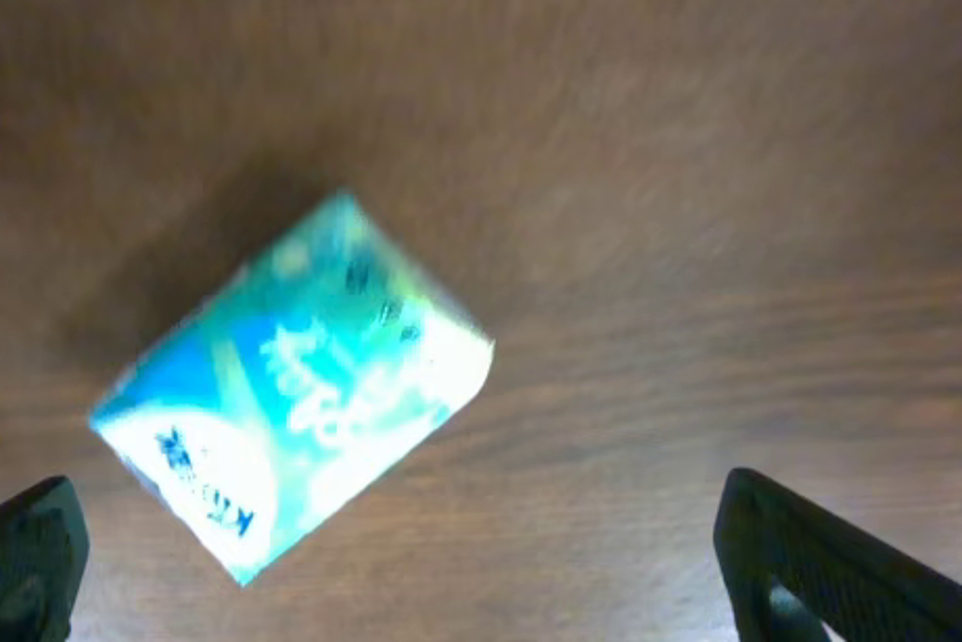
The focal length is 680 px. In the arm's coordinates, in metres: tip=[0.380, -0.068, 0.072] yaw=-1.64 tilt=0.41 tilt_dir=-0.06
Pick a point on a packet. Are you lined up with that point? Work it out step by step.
Packet: pixel (327, 360)
Where the gripper would land: (402, 417)
Offset right in the image ≈ -0.016 m
Offset up in the image ≈ 0.013 m
Image right, in the arm's axes = (cos(yaw), sin(yaw)) = (cos(-1.64), sin(-1.64)) = (-0.069, -0.998)
Image up, in the arm's axes = (-sin(yaw), cos(yaw)) = (0.998, -0.069)
Move = offset right * image right + offset up * image up = -0.016 * (-0.069, -0.998) + 0.013 * (0.998, -0.069) = (0.014, 0.015) m
New position = tip + move = (0.380, -0.068) + (0.014, 0.015) = (0.394, -0.053) m
Length of the move = sqrt(0.014^2 + 0.015^2) = 0.021 m
Lined up (within 0.02 m)? 0.021 >= 0.02, so no
